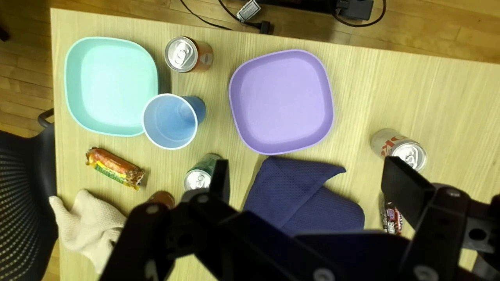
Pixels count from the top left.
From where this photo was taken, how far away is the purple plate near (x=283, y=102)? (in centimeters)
54.7

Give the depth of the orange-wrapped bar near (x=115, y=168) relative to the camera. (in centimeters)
58.6

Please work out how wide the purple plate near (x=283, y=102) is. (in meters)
0.184

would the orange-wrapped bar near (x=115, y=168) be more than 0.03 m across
yes

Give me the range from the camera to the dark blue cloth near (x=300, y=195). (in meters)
0.545

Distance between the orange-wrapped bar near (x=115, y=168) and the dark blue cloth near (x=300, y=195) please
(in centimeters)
37.8

